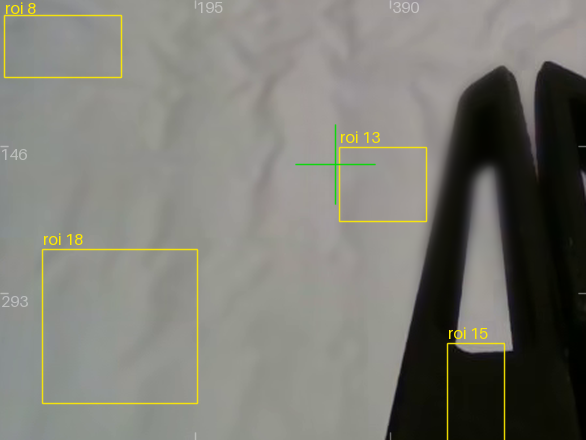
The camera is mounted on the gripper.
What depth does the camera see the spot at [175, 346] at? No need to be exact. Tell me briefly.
Looks like 58 cm.

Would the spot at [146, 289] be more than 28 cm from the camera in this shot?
Yes.

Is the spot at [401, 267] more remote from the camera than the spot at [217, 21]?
No.

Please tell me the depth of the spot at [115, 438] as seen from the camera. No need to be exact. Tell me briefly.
Roughly 56 cm.

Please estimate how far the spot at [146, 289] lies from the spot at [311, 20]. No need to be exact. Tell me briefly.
They're about 24 cm apart.

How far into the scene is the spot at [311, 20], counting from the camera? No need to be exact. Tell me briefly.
Roughly 66 cm.

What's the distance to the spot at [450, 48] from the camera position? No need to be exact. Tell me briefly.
Close to 64 cm.

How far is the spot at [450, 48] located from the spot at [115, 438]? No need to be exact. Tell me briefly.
Just about 36 cm.

